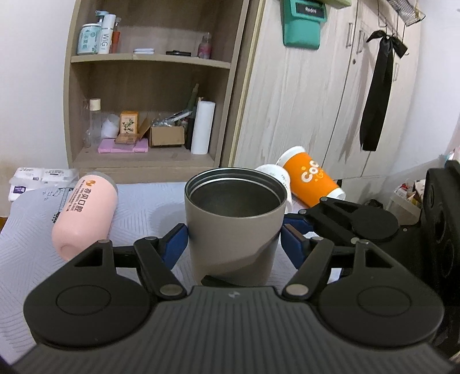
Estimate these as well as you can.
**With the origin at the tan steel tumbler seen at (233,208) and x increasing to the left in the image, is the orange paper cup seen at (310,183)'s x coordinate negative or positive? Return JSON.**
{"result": "negative"}

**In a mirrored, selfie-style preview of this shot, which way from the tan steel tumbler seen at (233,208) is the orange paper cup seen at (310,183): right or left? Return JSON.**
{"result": "left"}

